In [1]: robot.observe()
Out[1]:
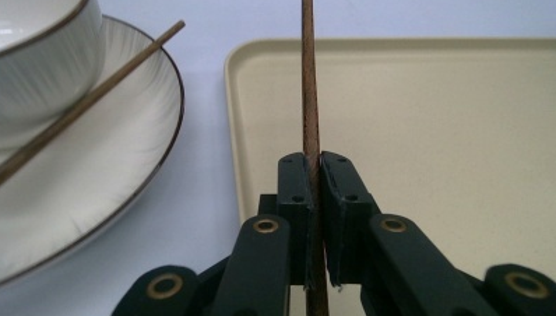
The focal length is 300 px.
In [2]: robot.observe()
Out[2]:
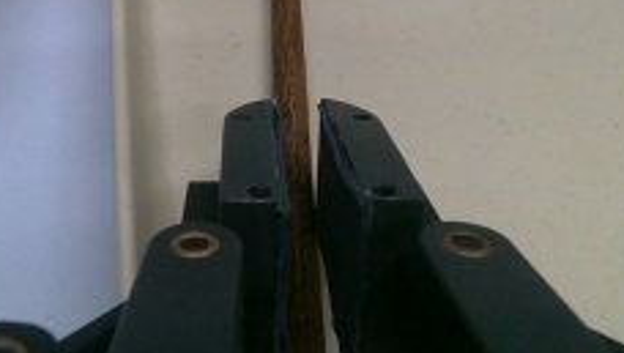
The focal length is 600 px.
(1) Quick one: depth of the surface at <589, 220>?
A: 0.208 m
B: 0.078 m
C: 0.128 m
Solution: C
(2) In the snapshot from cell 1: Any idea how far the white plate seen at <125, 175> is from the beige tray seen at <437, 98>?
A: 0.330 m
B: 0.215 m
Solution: B
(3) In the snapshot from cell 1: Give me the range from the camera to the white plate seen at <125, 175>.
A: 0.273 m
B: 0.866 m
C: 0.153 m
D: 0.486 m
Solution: C
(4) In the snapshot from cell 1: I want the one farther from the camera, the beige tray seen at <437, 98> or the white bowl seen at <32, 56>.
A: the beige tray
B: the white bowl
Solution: A
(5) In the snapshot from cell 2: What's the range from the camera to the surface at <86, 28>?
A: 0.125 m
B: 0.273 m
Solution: A
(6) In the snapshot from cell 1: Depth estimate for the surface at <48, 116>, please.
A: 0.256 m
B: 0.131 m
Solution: B
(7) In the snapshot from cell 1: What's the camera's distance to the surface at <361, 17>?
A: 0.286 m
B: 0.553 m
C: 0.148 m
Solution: A
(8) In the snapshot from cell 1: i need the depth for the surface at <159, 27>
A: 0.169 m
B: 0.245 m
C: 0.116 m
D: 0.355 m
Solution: B
